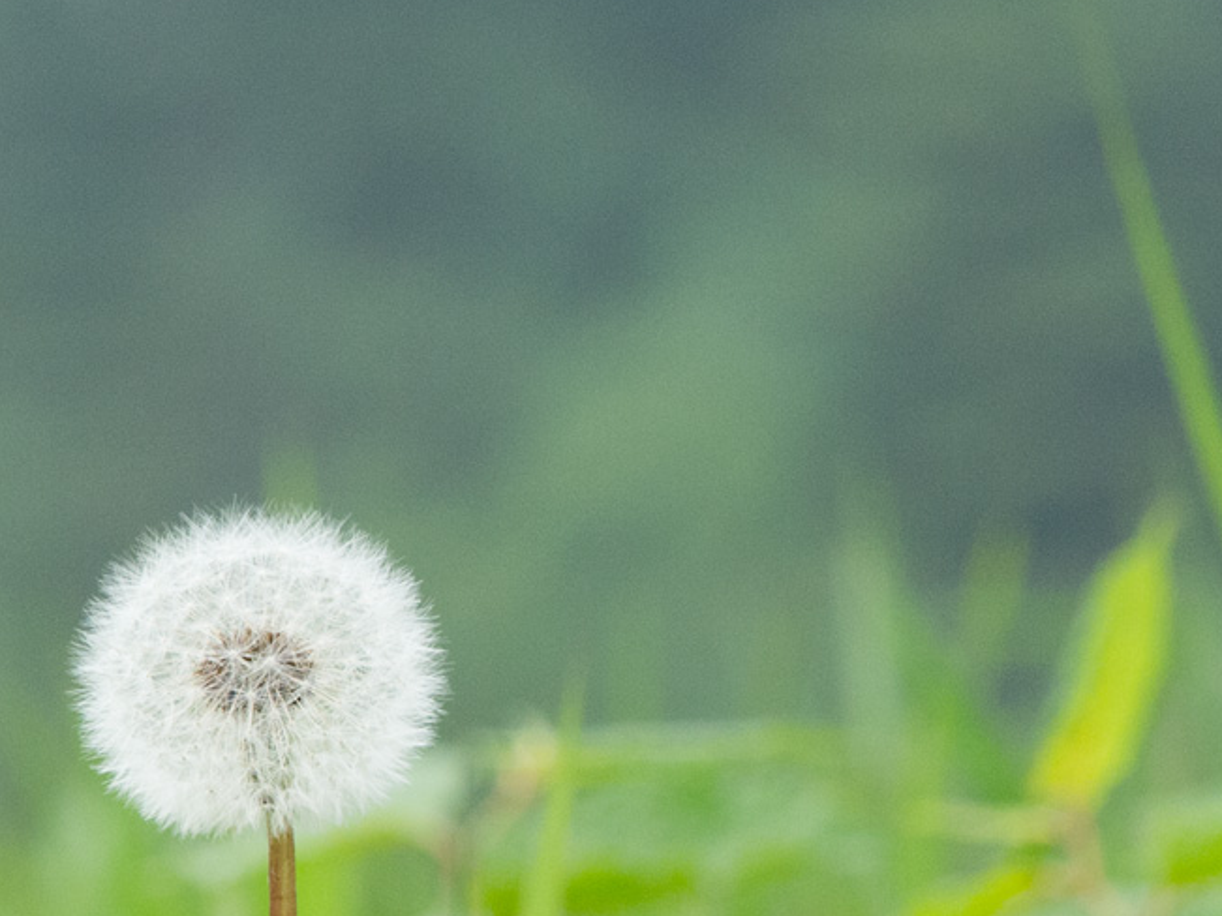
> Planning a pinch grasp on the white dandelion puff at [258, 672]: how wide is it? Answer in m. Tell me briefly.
Width-wise, the white dandelion puff at [258, 672] comes in at 0.04m.
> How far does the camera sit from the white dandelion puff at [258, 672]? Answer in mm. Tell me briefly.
The distance from the camera to the white dandelion puff at [258, 672] is 348mm.
